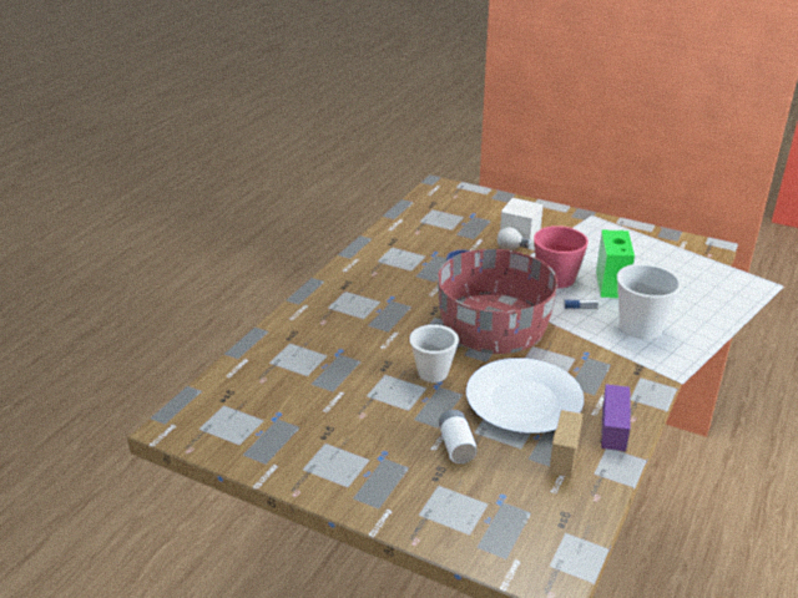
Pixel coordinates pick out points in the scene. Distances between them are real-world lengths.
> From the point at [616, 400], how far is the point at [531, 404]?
Approx. 108mm
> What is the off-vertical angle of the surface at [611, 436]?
Approx. 0°
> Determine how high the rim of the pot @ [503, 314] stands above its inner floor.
Approx. 74mm
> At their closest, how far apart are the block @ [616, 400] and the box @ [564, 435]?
Approx. 27mm
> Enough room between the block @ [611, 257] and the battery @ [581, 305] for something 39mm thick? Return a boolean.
False
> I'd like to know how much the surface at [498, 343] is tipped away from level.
Approx. 78°
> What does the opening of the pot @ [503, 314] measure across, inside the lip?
Approx. 166mm
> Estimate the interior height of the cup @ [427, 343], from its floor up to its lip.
Approx. 55mm
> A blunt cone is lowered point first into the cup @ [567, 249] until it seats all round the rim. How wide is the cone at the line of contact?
Approx. 78mm
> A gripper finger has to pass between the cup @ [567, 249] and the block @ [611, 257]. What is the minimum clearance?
Approx. 22mm
